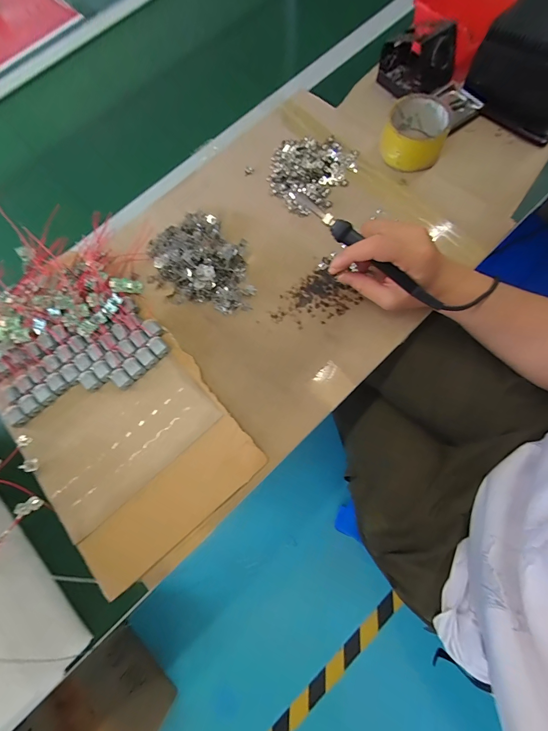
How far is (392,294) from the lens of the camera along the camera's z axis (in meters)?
0.352

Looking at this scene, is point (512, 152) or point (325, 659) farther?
point (325, 659)

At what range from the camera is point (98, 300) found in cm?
39.6

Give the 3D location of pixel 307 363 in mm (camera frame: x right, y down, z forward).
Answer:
(42, -3, 386)

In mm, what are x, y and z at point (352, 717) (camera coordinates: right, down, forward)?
(215, 963, 843)

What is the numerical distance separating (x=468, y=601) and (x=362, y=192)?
56.8 centimetres

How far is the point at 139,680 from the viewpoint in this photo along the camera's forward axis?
2.836 feet

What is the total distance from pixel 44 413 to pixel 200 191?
37.0 centimetres

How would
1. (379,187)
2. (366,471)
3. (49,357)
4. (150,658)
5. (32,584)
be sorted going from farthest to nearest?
(150,658)
(366,471)
(379,187)
(49,357)
(32,584)

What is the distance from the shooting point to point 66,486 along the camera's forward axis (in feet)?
1.141

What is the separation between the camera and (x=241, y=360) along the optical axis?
39.0 cm

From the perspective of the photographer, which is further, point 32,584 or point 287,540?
point 287,540

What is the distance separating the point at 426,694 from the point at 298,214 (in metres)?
1.275

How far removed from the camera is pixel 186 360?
15.40 inches

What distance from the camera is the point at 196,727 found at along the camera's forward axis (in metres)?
0.884

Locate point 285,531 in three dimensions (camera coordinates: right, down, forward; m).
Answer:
(0.040, 0.564, 1.045)

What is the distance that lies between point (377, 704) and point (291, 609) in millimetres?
311

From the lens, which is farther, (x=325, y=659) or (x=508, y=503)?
(x=325, y=659)

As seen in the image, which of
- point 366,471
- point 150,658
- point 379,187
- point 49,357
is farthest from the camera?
point 150,658

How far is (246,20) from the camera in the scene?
903 mm

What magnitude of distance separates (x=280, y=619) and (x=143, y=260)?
1134mm

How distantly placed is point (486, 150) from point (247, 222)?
1.261 feet

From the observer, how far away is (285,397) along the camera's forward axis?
376mm
